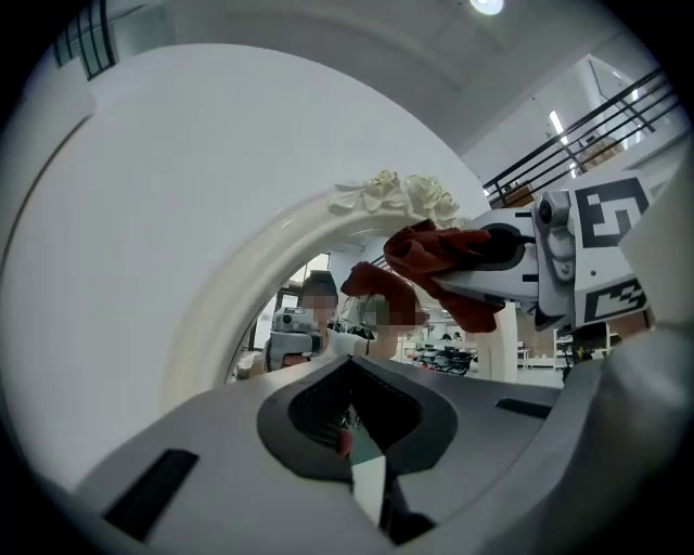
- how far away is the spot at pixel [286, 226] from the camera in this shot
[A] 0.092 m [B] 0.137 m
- B
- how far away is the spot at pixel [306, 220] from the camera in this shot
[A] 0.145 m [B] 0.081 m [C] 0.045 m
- A
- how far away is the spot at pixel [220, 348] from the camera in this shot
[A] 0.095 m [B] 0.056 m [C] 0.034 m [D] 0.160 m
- A
